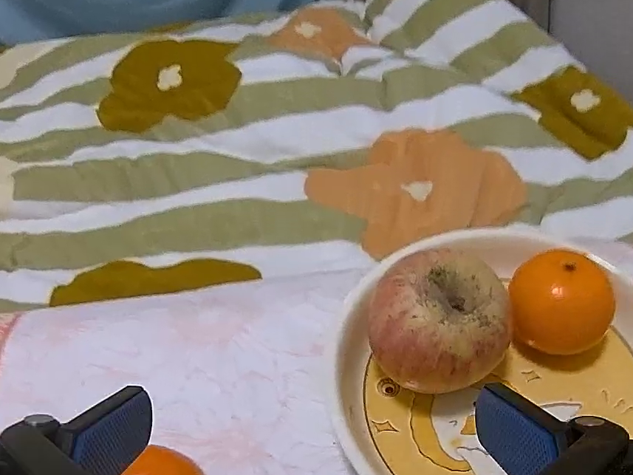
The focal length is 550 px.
If the arm picks up objects in order from the right of the image to the left, which does it grab first, the apple or the orange at 562,295? -> the orange
If the image is rotated 180 degrees, which side of the apple does the orange at 562,295 end up on: left or right? -> left
